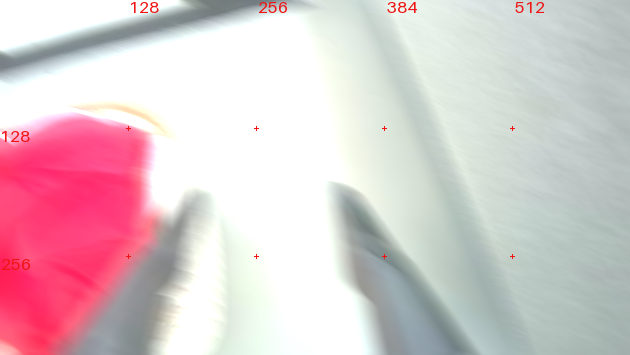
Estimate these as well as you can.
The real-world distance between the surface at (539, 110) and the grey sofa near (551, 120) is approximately 8 millimeters.
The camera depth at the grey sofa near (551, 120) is 146 millimeters.
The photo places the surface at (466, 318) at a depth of 308 millimeters.
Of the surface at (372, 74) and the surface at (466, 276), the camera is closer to the surface at (466, 276).
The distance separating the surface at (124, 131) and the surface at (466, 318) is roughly 334 millimeters.
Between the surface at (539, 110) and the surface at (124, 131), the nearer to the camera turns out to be the surface at (539, 110).
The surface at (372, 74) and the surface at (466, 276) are 263 millimeters apart.
